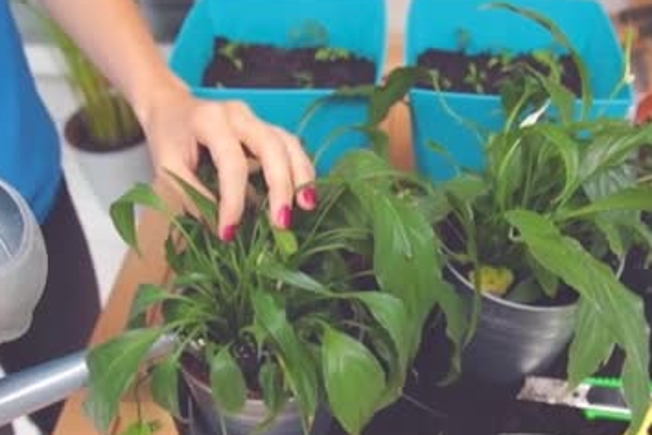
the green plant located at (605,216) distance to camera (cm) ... 58.4
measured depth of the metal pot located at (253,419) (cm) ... 62.2
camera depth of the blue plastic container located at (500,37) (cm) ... 100.3
